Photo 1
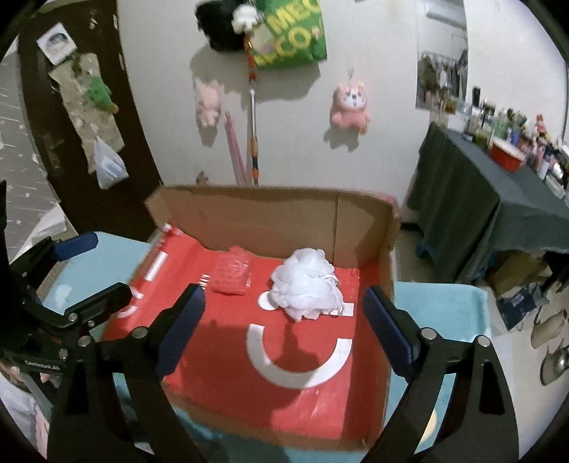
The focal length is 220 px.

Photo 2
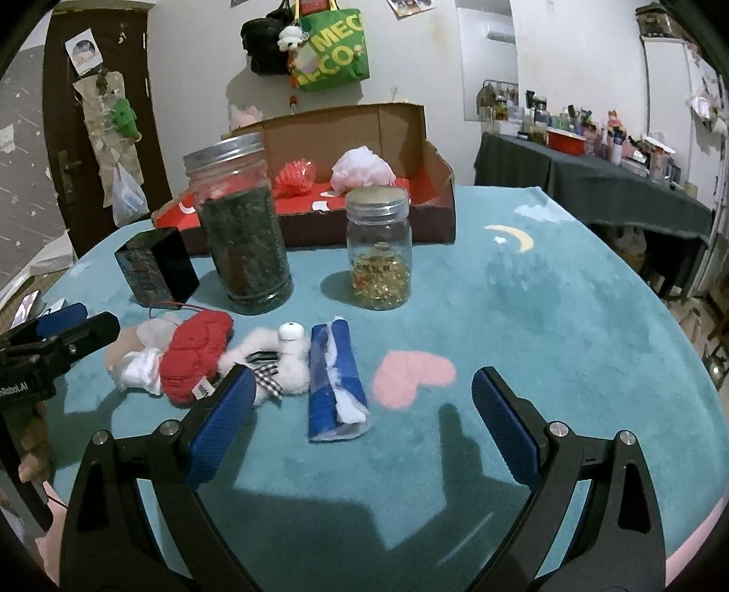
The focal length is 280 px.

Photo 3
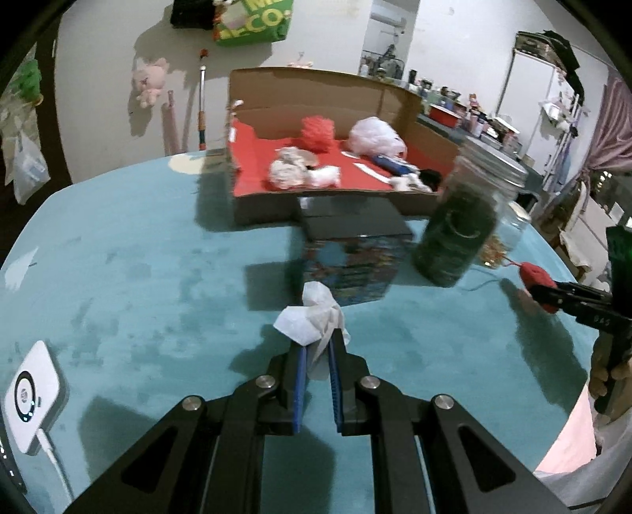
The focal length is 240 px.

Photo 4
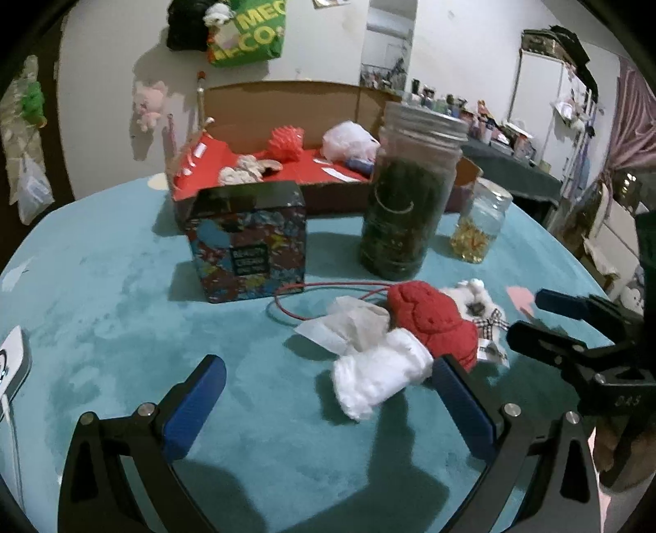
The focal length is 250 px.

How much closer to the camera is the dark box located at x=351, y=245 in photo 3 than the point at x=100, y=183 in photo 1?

81.8 centimeters.

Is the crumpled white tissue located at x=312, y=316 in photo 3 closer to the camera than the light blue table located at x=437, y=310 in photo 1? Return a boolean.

True

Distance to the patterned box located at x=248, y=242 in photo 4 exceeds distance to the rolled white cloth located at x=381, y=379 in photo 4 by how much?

2.3 centimeters.

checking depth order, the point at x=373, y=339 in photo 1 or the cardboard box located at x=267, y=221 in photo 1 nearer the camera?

The point at x=373, y=339 in photo 1.

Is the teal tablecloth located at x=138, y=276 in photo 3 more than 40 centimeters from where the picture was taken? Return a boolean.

False

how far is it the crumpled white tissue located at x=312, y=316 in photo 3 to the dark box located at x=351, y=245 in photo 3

4.1 centimeters.

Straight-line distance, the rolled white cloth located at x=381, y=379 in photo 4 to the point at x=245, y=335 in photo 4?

8.0 centimeters.

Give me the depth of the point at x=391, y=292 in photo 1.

20.3 centimeters.

